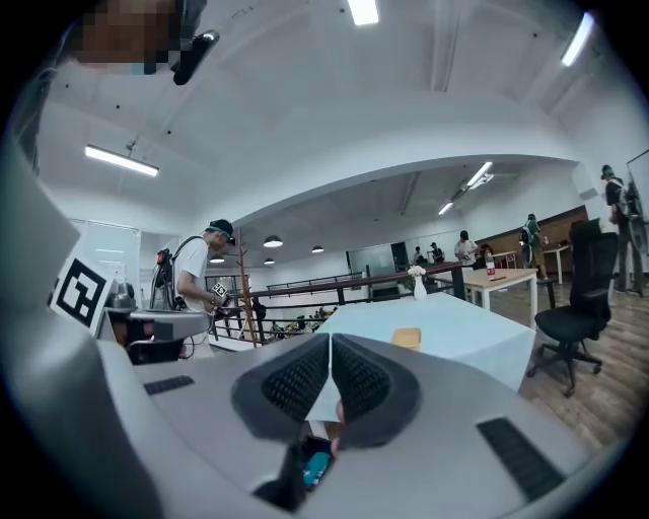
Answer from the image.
Question: depth check: the surface at column 222, row 212 vs the surface at column 408, row 295, which is farther
Answer: the surface at column 222, row 212

Question: what depth is the surface at column 442, row 151 at
A rough figure will do. Write numbers in words.
Answer: one hundred thirty centimetres

Question: Do you think the surface at column 285, row 164 or the surface at column 412, row 163 is closer to the camera?
Answer: the surface at column 412, row 163

Question: what is distance of the surface at column 374, row 142 to the camera
A rough figure will do. Write numbers in words.
Answer: one hundred fifty-nine centimetres

Question: How far does the camera sit from the surface at column 255, row 190? A rough figure will do. Write numbers in words.
Answer: two hundred fourteen centimetres

